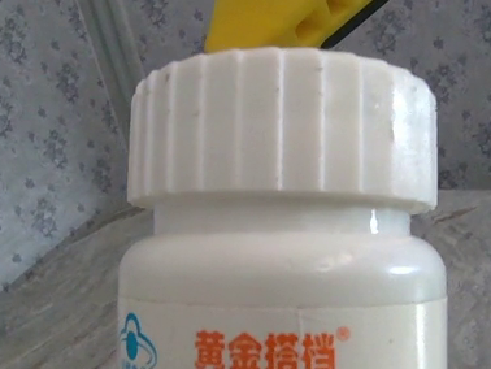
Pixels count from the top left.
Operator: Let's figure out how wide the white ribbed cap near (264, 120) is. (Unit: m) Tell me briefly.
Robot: Somewhere near 0.014 m.
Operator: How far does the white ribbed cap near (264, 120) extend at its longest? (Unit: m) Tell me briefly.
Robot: That's around 0.037 m.
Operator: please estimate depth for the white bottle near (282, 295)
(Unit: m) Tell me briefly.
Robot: 0.049 m or so.
